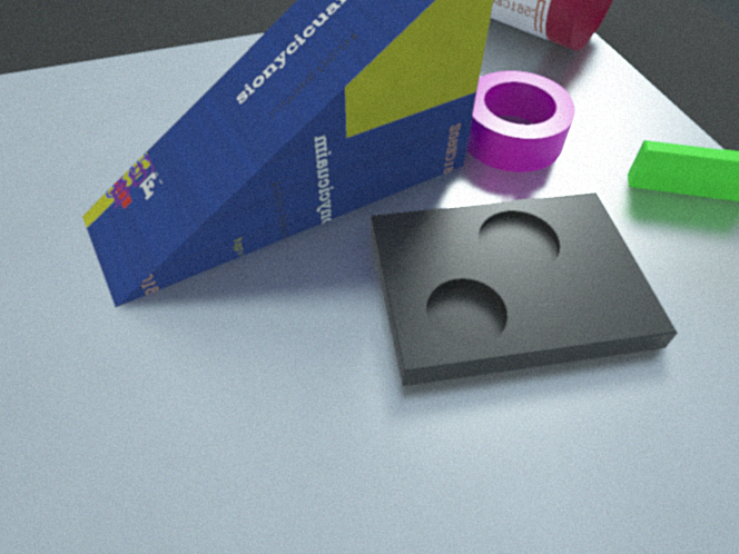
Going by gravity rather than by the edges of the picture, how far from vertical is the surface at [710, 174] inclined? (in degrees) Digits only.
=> 0
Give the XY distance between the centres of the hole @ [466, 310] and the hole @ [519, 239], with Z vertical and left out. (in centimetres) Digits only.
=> 4
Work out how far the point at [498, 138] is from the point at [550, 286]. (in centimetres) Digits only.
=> 7
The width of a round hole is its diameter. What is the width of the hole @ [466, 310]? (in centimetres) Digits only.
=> 3
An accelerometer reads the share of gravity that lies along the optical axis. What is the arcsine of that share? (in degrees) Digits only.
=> 53
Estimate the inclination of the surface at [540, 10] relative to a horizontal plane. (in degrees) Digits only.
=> 83
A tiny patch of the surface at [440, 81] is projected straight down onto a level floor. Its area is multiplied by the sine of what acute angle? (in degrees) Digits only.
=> 0
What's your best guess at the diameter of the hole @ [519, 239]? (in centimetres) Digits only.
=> 3
